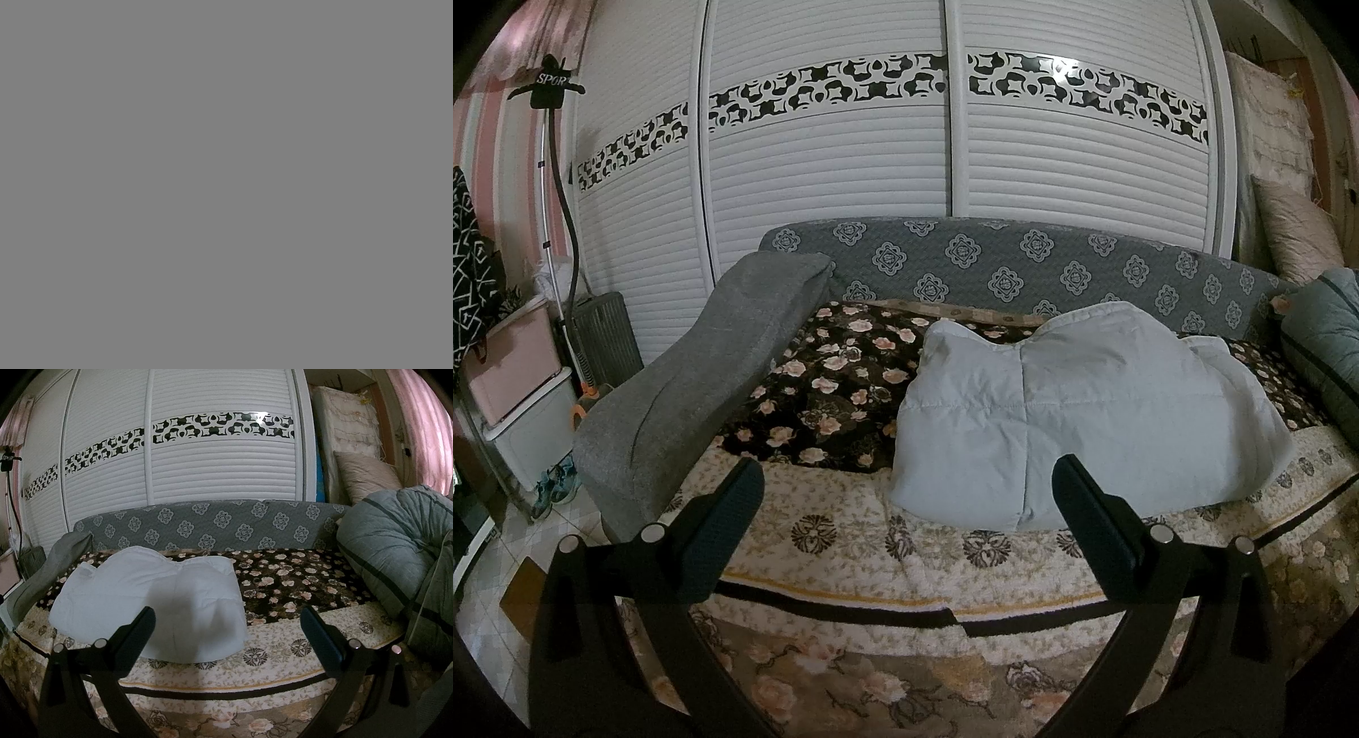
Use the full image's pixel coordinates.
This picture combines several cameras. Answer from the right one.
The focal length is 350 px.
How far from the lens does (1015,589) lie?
0.254 meters

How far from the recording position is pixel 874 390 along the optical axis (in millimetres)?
537

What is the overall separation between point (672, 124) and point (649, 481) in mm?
1321

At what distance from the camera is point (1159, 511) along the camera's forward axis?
0.881 ft

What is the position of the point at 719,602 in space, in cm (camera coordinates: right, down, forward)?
(-16.5, 21.2, 22.5)

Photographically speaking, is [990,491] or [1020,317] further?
[1020,317]

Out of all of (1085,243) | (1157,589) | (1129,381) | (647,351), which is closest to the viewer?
(1157,589)

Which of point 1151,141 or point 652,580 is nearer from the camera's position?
point 652,580

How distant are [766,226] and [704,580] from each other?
1.204 metres

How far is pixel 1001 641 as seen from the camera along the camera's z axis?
0.210 meters

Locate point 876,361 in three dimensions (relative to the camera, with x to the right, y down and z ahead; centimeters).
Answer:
(-5.2, -0.6, 59.8)

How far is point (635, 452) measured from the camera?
0.313 m

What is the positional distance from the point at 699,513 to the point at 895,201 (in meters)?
1.059

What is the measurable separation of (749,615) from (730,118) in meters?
1.338

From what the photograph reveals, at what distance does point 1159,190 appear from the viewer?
0.800m

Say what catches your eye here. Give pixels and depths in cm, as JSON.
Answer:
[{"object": "floral-covered bed", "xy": [849, 544], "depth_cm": 30.5}, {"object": "pale blue quilted padded garment", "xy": [1076, 420], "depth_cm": 28.8}]

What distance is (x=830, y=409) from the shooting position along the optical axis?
1.617 feet

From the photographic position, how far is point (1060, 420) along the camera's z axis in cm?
29.3
